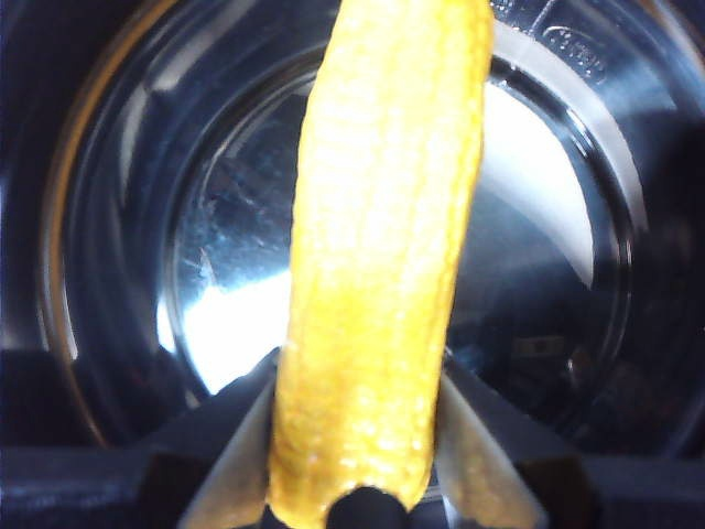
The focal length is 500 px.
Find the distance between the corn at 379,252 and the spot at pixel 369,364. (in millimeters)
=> around 23 mm
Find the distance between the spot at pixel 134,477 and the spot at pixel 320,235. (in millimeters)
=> around 53 mm
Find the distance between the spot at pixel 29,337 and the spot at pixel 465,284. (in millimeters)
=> around 128 mm
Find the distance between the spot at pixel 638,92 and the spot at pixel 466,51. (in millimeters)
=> around 67 mm
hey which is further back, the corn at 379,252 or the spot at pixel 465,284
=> the spot at pixel 465,284
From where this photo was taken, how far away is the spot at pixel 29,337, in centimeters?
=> around 12.4 cm
